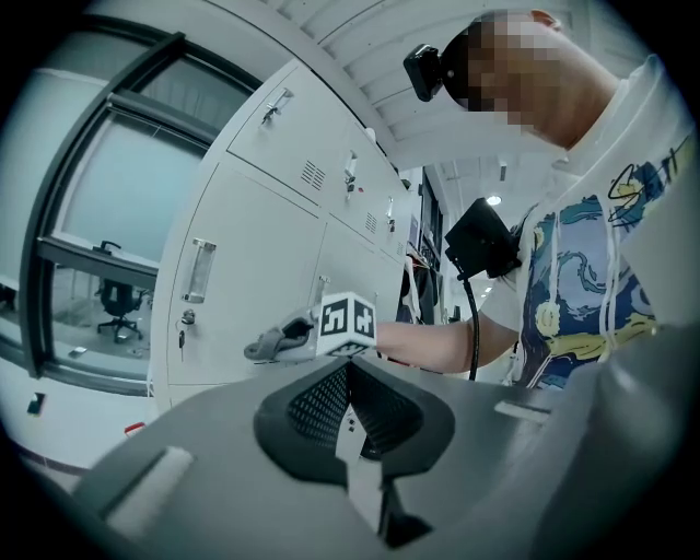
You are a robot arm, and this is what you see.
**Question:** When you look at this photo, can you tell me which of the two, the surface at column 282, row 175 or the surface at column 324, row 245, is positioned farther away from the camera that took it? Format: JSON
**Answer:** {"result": "surface at column 324, row 245"}

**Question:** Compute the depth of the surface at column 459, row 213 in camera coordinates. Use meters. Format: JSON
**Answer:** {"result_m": 5.552}

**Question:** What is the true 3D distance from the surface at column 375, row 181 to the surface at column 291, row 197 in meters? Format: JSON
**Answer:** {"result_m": 0.417}

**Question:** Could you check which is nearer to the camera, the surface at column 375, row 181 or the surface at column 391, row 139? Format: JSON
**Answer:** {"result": "surface at column 375, row 181"}

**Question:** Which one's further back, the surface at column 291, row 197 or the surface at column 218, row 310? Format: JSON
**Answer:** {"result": "surface at column 291, row 197"}

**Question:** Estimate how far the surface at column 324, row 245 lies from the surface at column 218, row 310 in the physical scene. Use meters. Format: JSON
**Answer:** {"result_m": 0.296}

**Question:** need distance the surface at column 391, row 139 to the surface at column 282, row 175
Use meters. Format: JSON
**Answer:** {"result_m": 1.800}

